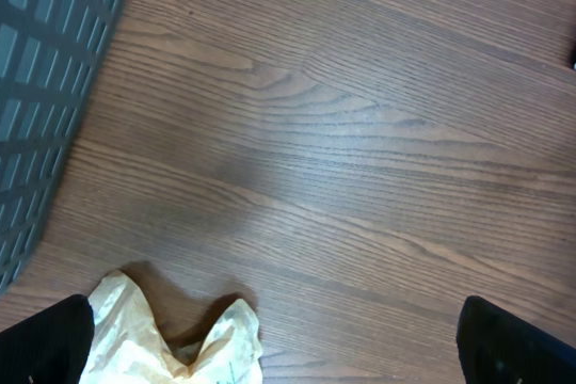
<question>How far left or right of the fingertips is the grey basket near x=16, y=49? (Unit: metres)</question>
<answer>Roughly 0.136 metres left.</answer>
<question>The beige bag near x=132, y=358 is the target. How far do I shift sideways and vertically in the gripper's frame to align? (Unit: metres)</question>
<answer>Go 0.125 metres left and 0.199 metres down.</answer>
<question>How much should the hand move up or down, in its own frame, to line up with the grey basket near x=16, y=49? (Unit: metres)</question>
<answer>It's 0.060 metres up.</answer>
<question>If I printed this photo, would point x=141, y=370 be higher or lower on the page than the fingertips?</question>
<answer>In the photo, point x=141, y=370 appears lower than the fingertips.</answer>
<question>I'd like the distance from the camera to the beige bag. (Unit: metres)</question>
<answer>The depth is 0.310 metres.</answer>
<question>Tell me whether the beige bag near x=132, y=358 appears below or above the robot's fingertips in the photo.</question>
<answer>The beige bag near x=132, y=358 appears below the robot's fingertips in the photo.</answer>
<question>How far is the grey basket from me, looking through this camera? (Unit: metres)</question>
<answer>Somewhere near 0.183 metres.</answer>
